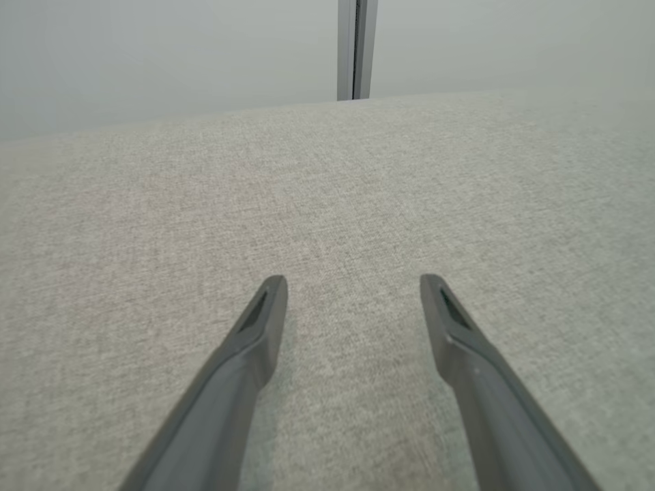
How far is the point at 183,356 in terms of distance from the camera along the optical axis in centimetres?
10.6

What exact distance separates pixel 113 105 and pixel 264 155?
0.418m

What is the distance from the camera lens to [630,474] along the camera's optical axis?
0.252 ft

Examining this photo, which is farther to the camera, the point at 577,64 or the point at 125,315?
the point at 577,64

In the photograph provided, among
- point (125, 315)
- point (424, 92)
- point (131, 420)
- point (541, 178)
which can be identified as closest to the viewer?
point (131, 420)

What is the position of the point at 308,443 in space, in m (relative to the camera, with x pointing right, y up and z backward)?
(-0.005, -0.052, -0.086)

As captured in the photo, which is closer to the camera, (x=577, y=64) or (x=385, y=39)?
(x=385, y=39)

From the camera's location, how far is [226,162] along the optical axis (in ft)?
0.648

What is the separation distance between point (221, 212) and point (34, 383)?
8.9 centimetres

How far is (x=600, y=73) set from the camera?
67.2 cm

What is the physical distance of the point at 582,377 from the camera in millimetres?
96

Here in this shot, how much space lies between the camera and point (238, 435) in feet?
0.230

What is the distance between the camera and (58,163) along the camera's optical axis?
206 mm

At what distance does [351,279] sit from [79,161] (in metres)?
0.183

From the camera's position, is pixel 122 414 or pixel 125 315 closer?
pixel 122 414

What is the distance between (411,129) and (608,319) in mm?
169

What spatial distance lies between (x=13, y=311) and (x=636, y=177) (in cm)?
31.3

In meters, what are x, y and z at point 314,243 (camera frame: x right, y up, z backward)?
(-0.005, 0.001, -0.142)

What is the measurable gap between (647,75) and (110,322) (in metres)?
1.083

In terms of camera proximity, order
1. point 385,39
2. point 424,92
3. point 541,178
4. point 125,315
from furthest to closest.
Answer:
1. point 424,92
2. point 385,39
3. point 541,178
4. point 125,315

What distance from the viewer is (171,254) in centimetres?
14.0

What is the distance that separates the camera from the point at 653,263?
0.131 meters

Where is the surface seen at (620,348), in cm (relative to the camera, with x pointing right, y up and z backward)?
(10.1, -3.5, -10.2)
